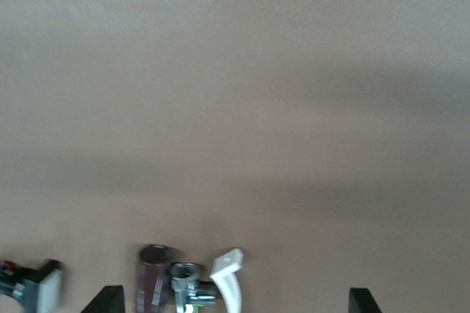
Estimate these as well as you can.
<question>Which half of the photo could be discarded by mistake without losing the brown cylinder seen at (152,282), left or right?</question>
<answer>right</answer>
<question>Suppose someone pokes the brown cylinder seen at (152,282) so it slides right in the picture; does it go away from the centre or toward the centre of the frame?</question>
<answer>toward the centre</answer>
